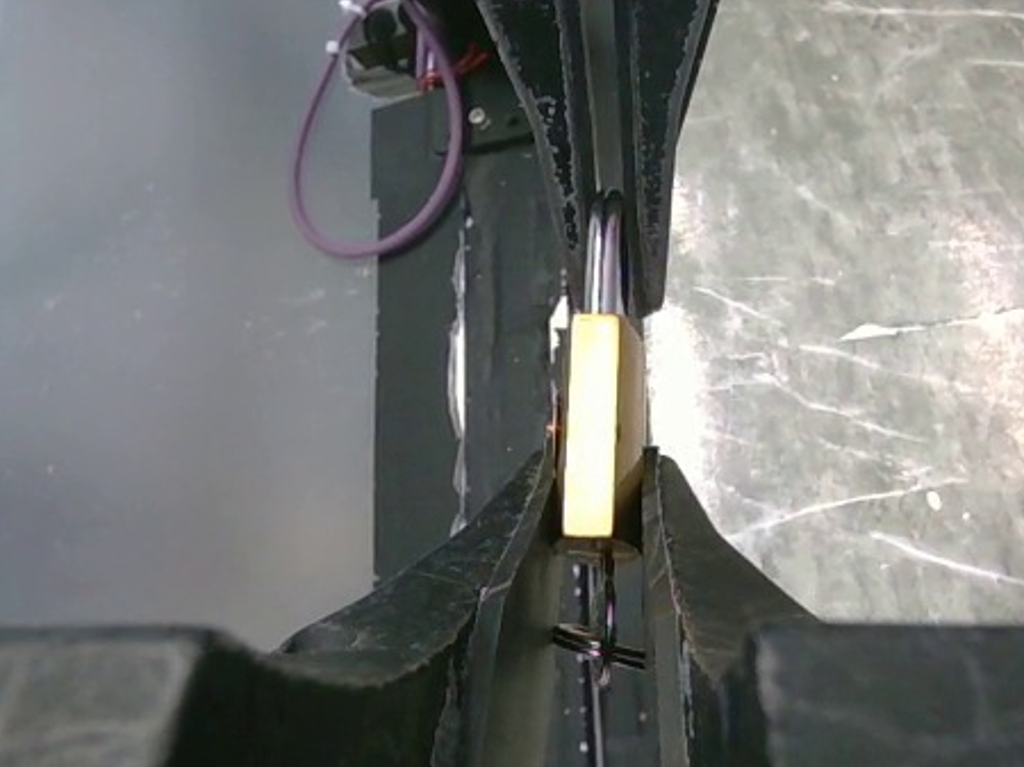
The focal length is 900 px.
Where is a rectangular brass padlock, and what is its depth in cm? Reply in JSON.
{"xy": [604, 424], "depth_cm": 12.1}
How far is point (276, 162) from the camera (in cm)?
58.5
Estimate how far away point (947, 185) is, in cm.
45.3
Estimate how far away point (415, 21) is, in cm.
54.5
